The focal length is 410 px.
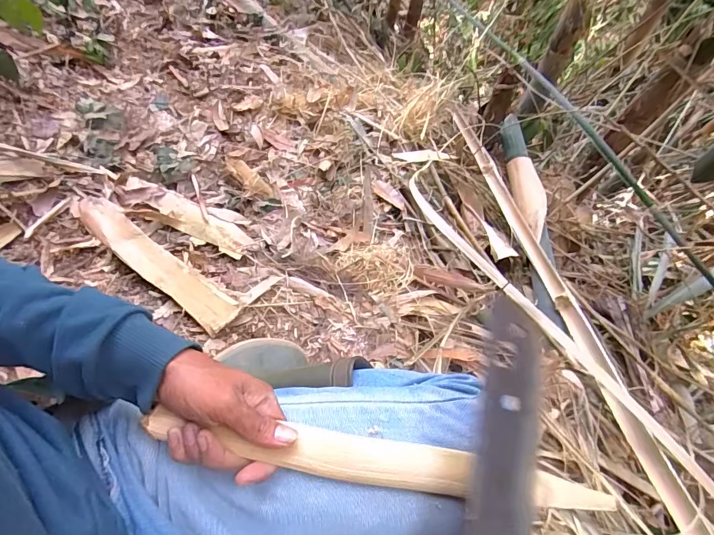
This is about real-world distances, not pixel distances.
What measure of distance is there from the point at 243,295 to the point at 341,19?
221.6 centimetres

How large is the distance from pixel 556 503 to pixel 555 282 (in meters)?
0.744

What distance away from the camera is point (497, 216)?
3.989 feet

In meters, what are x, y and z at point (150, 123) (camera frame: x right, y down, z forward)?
(-0.516, -0.360, 1.037)

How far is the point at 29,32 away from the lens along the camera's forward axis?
104.0cm

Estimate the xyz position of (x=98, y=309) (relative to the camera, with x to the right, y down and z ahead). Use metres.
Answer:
(-0.201, 0.032, 0.322)

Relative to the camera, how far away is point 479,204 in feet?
3.953

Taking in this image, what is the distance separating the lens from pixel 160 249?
2.517ft

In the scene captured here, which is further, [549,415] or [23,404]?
[549,415]

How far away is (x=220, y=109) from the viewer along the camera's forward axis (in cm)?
111.1

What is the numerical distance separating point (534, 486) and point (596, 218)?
5.531 ft

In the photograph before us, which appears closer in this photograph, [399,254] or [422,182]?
[399,254]

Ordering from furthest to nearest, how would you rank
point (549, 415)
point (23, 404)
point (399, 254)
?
point (399, 254) > point (549, 415) > point (23, 404)

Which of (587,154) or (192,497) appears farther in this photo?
(587,154)

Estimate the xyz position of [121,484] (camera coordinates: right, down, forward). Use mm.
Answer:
(-199, 183, 350)

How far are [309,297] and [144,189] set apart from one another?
0.434m

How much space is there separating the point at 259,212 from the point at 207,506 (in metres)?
0.670

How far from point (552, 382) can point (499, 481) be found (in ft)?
1.843

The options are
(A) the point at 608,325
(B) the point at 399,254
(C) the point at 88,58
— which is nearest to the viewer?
(B) the point at 399,254

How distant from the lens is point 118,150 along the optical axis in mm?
954

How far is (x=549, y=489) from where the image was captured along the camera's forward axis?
12.24 inches

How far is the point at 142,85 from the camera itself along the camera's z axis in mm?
1118

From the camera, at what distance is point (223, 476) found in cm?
32.7
